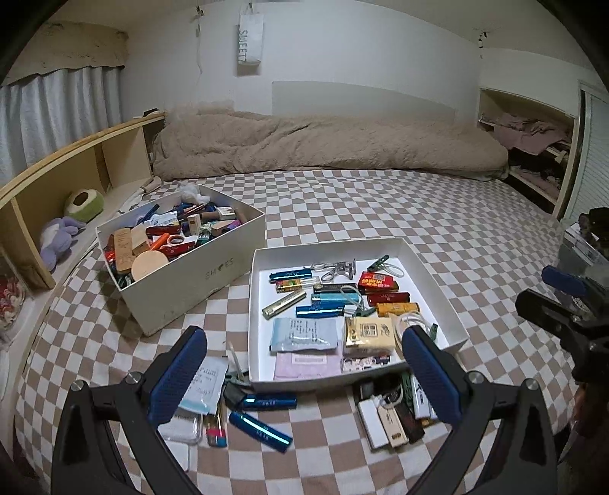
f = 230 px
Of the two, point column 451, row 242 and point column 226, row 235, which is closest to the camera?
Point column 226, row 235.
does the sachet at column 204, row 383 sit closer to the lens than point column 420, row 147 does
Yes.
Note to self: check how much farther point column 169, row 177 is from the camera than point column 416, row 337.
Roughly 73.8 cm.
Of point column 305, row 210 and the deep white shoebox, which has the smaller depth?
The deep white shoebox.
